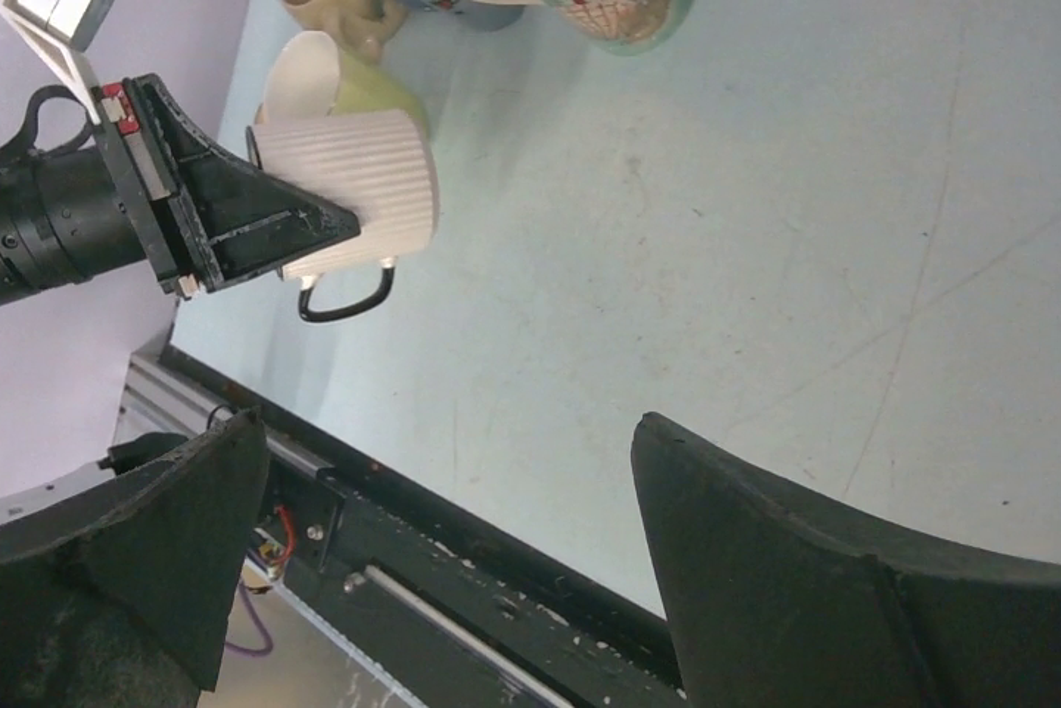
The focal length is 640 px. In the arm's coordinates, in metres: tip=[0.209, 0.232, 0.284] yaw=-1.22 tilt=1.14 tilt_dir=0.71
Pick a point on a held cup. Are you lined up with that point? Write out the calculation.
Held cup: at (363, 177)
Going straight down, the gripper lands at: (741, 428)
Gap right in the picture ~ -0.146 m
Gap up in the picture ~ 0.134 m
Picture right, in the arm's axes = (cos(yaw), sin(yaw)) = (cos(-1.22), sin(-1.22)) = (0.344, -0.939)
Picture up, in the arm's axes = (-sin(yaw), cos(yaw)) = (0.939, 0.344)
Move = gap right * picture right + gap up * picture up = -0.146 * (0.344, -0.939) + 0.134 * (0.939, 0.344) = (0.076, 0.183) m
New position = tip + move = (0.209, 0.232) + (0.076, 0.183) = (0.285, 0.415) m
Length of the move = sqrt(0.076**2 + 0.183**2) = 0.198 m
Lined up (within 0.02 m)? 0.198 >= 0.02, so no
